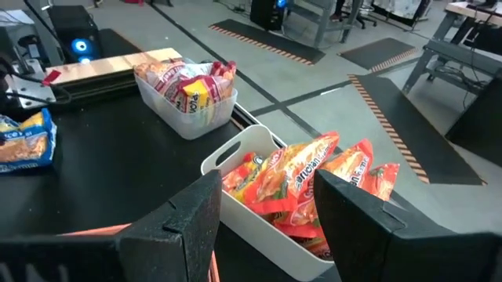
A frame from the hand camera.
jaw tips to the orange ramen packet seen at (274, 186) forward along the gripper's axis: 14 centimetres
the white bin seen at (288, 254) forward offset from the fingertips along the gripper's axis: 12 centimetres
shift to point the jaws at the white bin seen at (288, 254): Right by 3 centimetres / down by 16 centimetres
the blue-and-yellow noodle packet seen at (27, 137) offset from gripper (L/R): Left by 34 centimetres
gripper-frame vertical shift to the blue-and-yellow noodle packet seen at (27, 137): Down by 7 centimetres
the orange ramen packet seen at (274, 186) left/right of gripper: Right
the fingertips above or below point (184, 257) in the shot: Above
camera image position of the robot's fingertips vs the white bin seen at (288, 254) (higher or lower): Higher
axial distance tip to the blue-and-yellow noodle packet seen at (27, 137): 26 centimetres
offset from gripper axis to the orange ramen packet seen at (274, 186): Right by 2 centimetres / down by 8 centimetres
